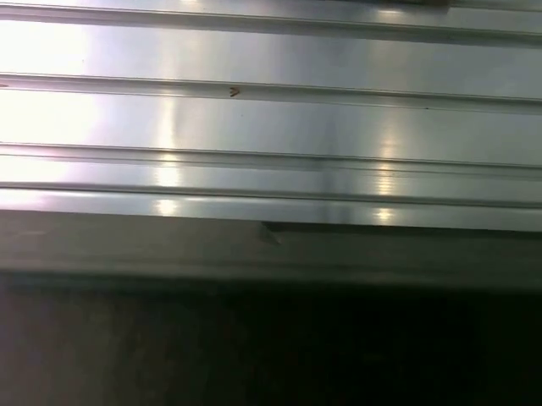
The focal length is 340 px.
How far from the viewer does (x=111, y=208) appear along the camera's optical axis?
204 mm

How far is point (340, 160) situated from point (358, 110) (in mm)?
32

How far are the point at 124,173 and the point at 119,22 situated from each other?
0.088 metres

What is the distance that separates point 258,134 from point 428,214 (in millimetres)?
117

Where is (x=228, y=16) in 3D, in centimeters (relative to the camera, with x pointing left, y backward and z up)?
(2.4, -19.3, 11.0)

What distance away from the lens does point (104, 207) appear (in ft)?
0.670

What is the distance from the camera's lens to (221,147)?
20.2 centimetres

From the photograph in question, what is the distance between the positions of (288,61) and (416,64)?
0.246ft

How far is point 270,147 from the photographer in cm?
20.3

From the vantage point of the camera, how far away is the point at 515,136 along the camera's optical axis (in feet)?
0.670

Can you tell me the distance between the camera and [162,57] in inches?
7.60

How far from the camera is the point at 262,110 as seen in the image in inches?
7.90

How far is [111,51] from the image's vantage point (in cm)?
19.2

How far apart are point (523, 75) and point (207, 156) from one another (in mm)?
194

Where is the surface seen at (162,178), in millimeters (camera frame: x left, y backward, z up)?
(65, -204, 17)

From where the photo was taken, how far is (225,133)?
0.661 feet

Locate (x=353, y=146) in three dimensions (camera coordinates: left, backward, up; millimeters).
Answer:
(-51, -204, 36)

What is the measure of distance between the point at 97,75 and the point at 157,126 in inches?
1.73
